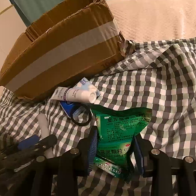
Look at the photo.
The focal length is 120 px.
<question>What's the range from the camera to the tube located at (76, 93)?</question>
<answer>About 7.6 in.</answer>
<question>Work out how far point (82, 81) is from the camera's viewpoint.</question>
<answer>About 9.1 in.</answer>
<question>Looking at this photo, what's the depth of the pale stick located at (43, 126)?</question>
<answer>About 9.2 in.</answer>
